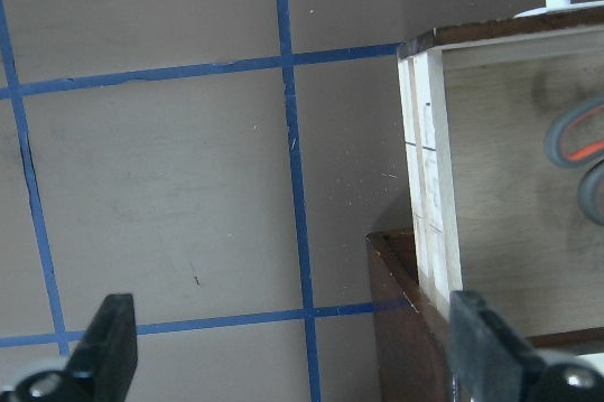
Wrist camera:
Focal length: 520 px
(1) As viewed from the wrist camera, by how much is the scissors above or below the gripper's line? In cm, please.
Solution: Up by 1.3cm
(2) Report the distance the scissors lies ahead of the fingertips along the gripper's heading. In cm, please.
Solution: Roughly 19.1cm
(3) The scissors right of the gripper? True or false?
Solution: True
